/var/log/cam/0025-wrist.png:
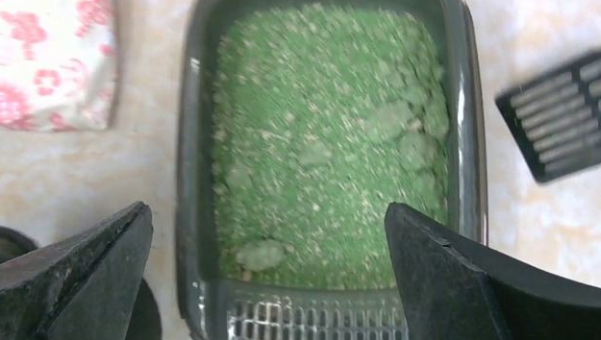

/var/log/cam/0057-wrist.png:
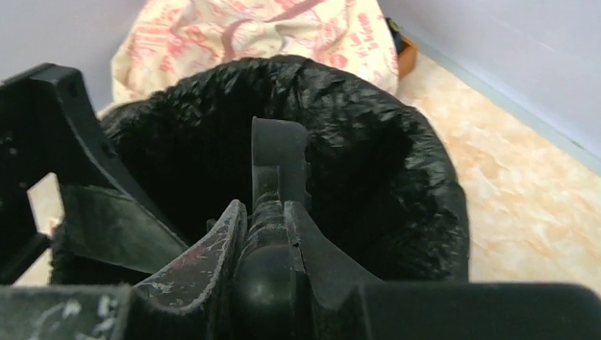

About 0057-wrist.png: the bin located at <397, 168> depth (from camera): 10.1 inches
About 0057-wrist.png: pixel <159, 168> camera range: 12.2 inches
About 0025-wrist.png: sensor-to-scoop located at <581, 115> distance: 14.6 inches
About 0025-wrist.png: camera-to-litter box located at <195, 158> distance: 13.8 inches
